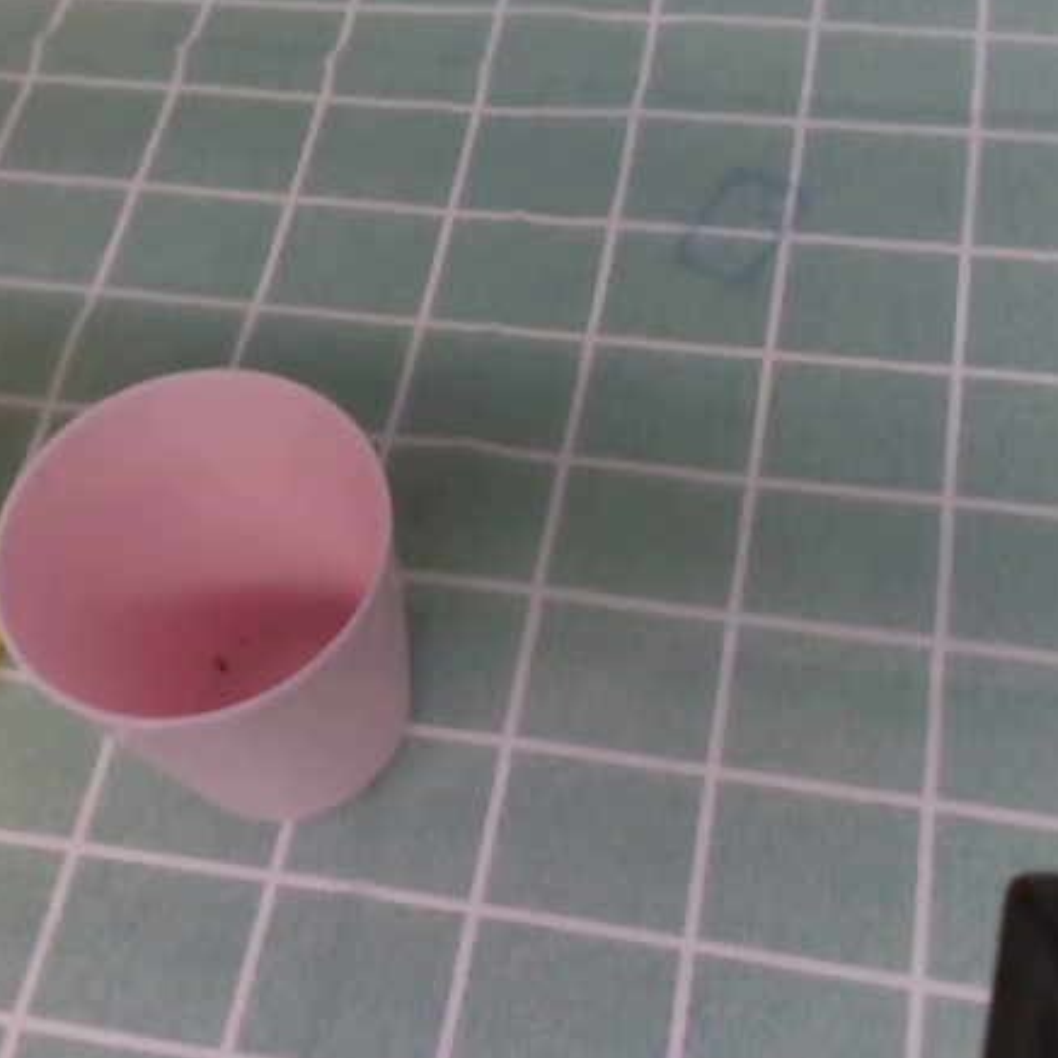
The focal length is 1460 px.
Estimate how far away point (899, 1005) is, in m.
0.325
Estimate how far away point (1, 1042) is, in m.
0.336
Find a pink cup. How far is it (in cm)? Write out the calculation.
Location: (199, 589)
Edges: (170, 375), (221, 805)
Span in pixels = √((221 − 170)² + (805 − 375)²) = 433 px
Real span ≈ 9.6 cm
Distance from the camera = focal length × real span ÷ span in pixels = 1460 × 9.6 ÷ 433 = 32.4 cm
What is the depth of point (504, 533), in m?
0.393
